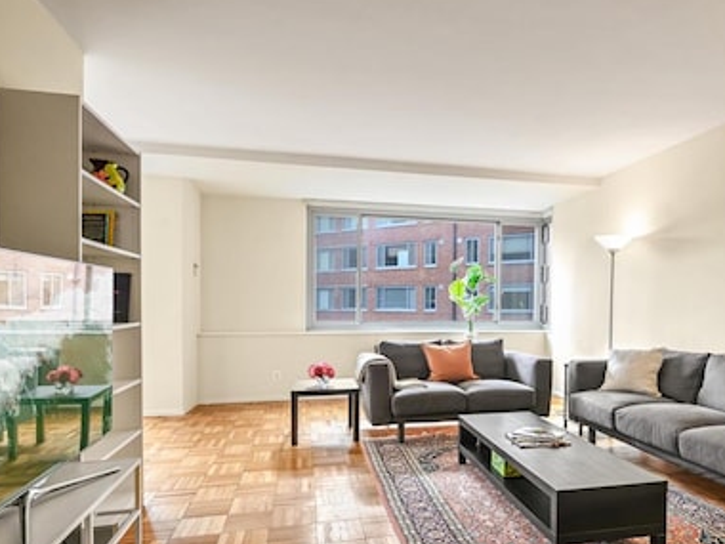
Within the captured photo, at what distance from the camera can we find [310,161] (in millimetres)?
4787

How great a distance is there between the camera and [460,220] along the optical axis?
6.59 meters

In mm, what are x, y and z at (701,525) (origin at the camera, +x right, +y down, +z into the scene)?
(1641, 1232, 2289)

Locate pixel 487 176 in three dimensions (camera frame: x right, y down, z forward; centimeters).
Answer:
(122, -90, 502)

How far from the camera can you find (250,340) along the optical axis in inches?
238

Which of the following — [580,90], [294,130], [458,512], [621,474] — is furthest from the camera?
[294,130]

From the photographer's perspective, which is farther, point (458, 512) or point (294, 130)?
point (294, 130)

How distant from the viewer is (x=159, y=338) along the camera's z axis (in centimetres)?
546

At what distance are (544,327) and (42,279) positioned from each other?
585 cm

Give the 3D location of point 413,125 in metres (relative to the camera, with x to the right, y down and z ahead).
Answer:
(0.40, -1.06, 3.93)

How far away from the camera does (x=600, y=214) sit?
517cm

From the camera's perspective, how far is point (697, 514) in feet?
7.93

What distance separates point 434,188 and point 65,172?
150 inches

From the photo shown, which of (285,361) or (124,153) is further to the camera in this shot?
(285,361)

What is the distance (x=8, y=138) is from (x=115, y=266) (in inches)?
28.5

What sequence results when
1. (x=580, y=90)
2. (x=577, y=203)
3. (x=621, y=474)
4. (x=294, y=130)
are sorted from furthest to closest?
(x=577, y=203) → (x=294, y=130) → (x=580, y=90) → (x=621, y=474)

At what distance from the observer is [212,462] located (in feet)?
12.4

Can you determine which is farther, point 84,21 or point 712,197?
point 712,197

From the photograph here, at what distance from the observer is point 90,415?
1.99 m

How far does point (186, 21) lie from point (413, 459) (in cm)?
285

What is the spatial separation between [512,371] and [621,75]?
2662 millimetres

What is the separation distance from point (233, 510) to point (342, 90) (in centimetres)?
248

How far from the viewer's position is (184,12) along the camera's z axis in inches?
104
